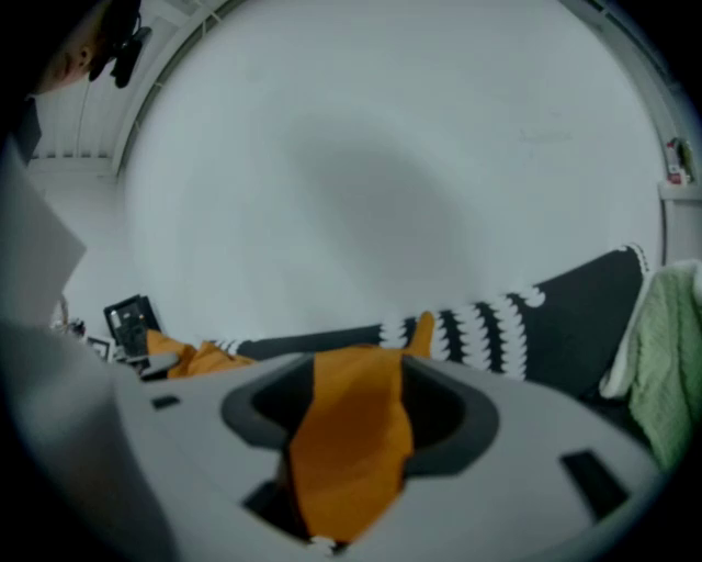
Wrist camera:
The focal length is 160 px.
Can you tell how far the surface at column 273, row 287 is from the camera? Use cm.
=> 39.6
Can you tell how far the surface at column 264, row 289 is from the camera? Use cm.
=> 40.6
Can you tell how far the surface at column 287, row 150 is from the camera? Use cm.
=> 30.6
Can you tell how far the surface at column 449, row 186 is from the camera? Use cm.
=> 25.2
Can you tell how far the surface at column 270, row 169 is from the camera? Use cm.
=> 32.7
Can you tell how far the surface at column 426, row 139 is from the camera? Use cm.
=> 24.0
Is the separation between the surface at column 275, row 173 and the camera under 60 cm?
=> yes
